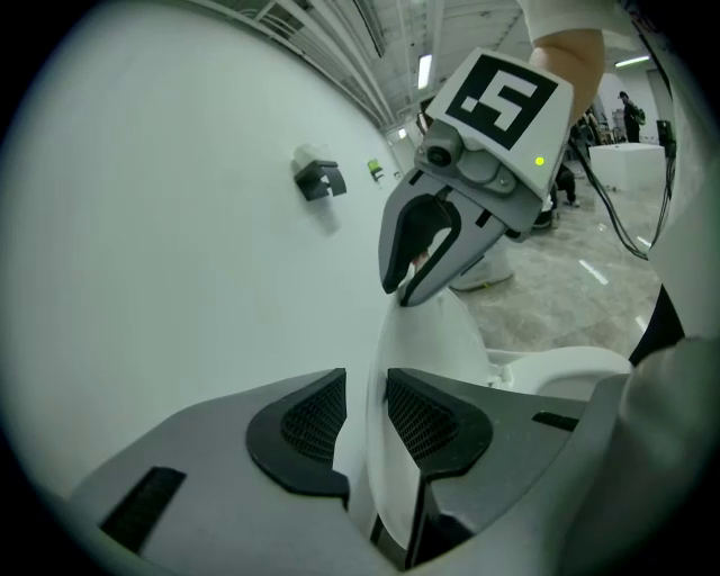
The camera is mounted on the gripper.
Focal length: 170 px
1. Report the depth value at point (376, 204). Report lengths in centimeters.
127.3
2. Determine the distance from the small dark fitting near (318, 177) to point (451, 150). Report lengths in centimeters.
55.2
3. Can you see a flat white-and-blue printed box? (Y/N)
N
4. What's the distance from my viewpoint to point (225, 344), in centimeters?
24.8
